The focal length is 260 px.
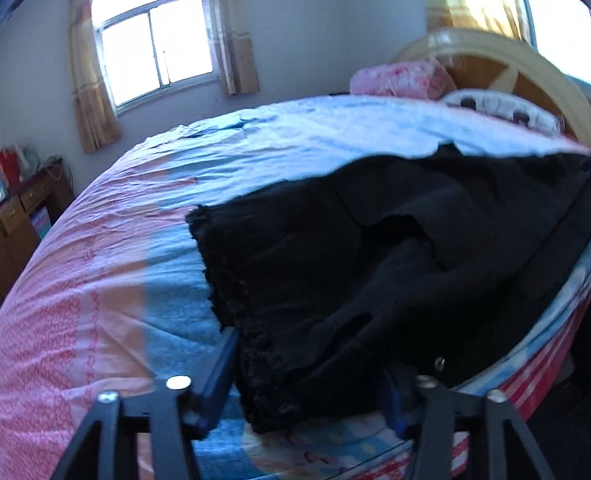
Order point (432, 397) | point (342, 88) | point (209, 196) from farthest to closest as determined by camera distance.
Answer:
point (342, 88) > point (209, 196) > point (432, 397)

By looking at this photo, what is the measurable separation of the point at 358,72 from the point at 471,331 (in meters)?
1.760

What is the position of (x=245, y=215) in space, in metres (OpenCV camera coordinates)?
(-0.030, -0.015, 0.154)

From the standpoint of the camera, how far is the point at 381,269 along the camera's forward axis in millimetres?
122

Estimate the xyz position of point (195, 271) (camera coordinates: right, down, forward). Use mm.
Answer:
(-75, 23, 182)

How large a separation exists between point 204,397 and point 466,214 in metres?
0.176

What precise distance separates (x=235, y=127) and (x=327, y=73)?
1.966m

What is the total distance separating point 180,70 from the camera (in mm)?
1762

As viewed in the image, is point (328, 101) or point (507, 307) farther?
point (328, 101)

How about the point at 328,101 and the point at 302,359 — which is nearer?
the point at 302,359

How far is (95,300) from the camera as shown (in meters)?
0.157

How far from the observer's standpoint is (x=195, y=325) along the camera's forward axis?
0.488 feet

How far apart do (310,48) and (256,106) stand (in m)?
0.816

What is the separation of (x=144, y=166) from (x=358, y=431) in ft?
1.704

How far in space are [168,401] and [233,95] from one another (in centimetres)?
238.5

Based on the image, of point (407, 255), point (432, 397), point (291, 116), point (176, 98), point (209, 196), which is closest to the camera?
point (432, 397)

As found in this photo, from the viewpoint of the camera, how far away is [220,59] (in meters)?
1.693

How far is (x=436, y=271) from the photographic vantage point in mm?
114

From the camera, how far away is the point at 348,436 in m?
0.094

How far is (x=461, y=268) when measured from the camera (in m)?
0.114

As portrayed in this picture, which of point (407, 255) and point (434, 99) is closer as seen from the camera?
point (407, 255)

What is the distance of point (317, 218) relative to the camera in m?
0.161

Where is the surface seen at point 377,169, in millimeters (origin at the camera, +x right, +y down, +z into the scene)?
(66, -59, 198)
